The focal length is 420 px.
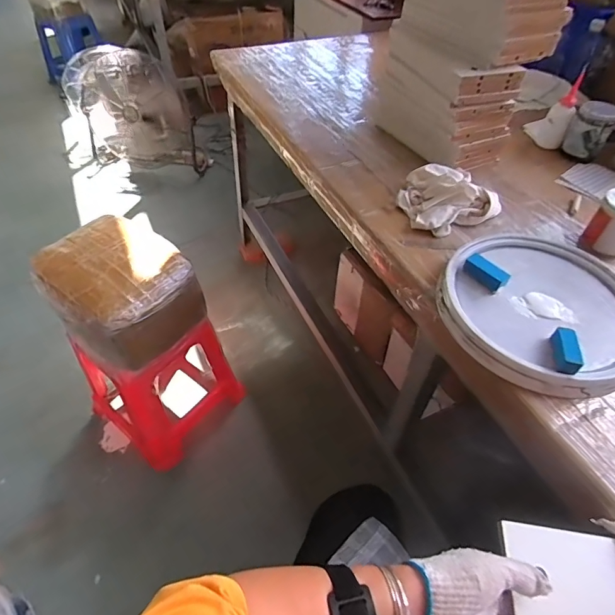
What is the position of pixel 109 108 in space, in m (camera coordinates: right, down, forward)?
(-1.128, -1.135, 2.373)

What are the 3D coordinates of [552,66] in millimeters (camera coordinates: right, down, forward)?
(836, -823, 1420)

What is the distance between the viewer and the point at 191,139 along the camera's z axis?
2410mm

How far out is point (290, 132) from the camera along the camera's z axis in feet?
3.50

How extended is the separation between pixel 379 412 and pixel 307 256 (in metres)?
1.10

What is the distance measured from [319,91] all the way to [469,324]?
99.2cm

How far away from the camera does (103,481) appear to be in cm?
125.4

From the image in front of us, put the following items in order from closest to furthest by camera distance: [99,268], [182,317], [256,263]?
[99,268], [182,317], [256,263]

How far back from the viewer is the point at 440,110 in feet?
2.89

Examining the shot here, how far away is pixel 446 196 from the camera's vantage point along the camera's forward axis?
32.32 inches

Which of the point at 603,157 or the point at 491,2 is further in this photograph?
the point at 603,157

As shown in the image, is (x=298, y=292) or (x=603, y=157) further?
(x=298, y=292)

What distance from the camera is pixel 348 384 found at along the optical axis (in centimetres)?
125.0

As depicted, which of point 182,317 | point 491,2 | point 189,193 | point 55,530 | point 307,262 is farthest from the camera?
point 189,193

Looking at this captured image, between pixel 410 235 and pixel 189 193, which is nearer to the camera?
pixel 410 235

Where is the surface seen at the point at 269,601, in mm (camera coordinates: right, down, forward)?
(-29, 223, 316)

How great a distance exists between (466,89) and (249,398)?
43.19 inches

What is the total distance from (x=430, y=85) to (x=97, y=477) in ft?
4.56

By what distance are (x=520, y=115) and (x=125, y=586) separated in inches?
69.19

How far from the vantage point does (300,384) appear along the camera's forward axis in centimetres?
154.1

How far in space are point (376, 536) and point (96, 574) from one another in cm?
90.7

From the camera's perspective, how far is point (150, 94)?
2.24 m

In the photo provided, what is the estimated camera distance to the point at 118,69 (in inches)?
93.27
